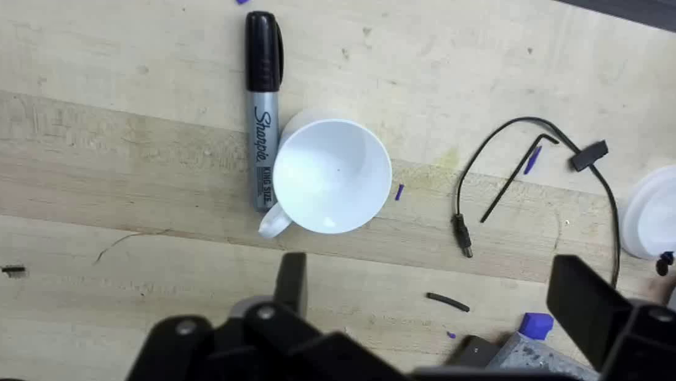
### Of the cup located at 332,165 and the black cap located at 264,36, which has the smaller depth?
The black cap.

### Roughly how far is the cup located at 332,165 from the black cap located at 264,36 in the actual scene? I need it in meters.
Around 0.101 meters.

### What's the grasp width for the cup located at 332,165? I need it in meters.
Around 0.072 meters.

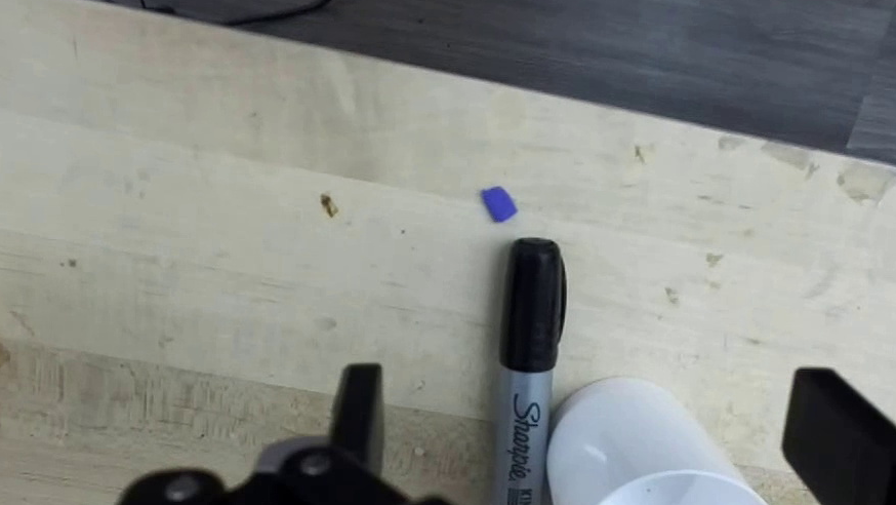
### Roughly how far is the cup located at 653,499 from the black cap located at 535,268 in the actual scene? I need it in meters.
Around 0.118 meters.

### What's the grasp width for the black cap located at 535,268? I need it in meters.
Around 0.023 meters.

